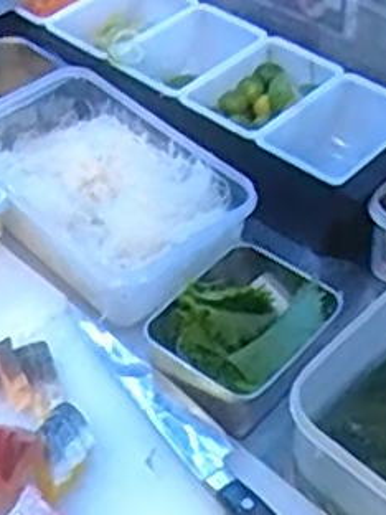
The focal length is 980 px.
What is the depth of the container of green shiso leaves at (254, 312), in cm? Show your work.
Edge pixels: (182, 379), (300, 270)
Physical size: about 12.5 cm
Apparent size = sqrt((300 - 182)^2 + (379 - 270)^2) = 161 px
Distance from the camera = focal length * physical size / apparent size = 980 * 12.5 / 161 = 76.1 cm
